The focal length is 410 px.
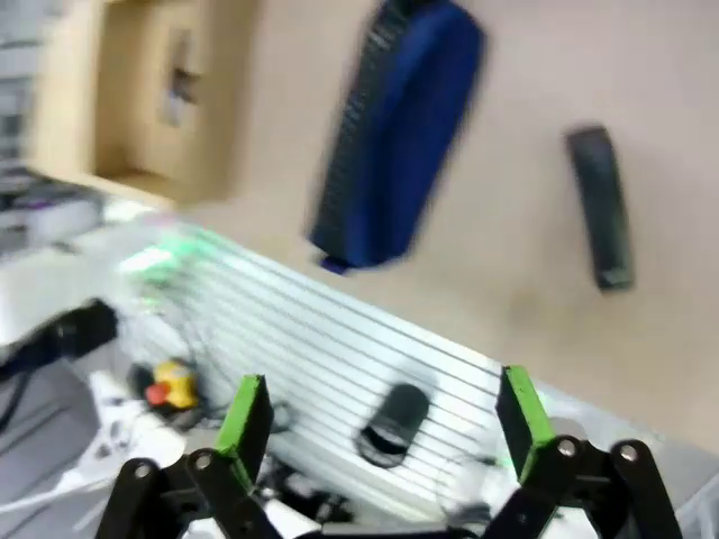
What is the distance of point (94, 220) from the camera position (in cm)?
216.1

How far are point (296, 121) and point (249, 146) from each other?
6.1 centimetres

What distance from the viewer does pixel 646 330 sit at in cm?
27.5

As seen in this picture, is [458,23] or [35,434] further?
[35,434]

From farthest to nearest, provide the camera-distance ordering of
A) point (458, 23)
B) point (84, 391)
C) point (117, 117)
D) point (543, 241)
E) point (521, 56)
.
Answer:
point (84, 391), point (117, 117), point (543, 241), point (521, 56), point (458, 23)

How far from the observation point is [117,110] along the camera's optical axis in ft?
1.36

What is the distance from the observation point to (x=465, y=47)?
0.769ft

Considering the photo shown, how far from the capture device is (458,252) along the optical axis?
1.070ft

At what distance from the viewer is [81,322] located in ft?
6.06

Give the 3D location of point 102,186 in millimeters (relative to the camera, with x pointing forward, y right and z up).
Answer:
(384, -286, 102)

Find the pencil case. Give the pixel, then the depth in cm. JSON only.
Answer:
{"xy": [394, 135], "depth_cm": 25.4}

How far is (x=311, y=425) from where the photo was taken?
694 millimetres

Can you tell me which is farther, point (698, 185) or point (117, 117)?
point (117, 117)

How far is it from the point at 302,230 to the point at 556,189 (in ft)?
0.76

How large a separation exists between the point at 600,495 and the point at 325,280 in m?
0.33

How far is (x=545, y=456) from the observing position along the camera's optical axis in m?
0.09

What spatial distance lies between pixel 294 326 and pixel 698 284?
0.54 meters

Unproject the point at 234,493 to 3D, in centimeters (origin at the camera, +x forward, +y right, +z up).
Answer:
(8.1, -2.9, -4.9)
